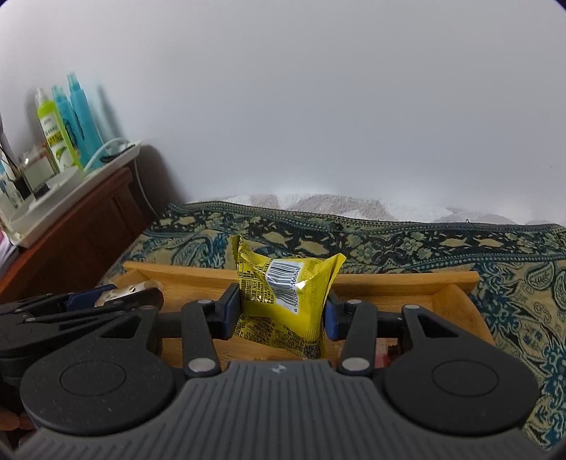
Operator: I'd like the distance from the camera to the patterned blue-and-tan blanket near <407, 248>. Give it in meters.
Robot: roughly 0.257m
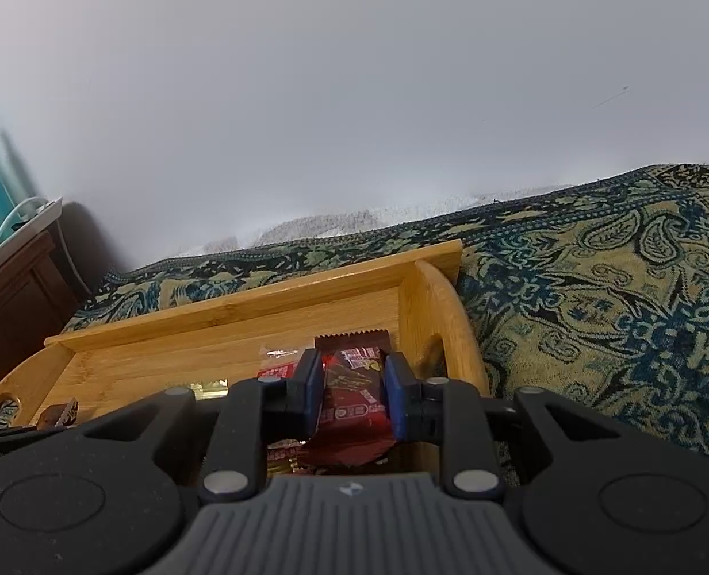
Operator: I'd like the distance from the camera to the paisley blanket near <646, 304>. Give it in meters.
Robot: roughly 0.187m
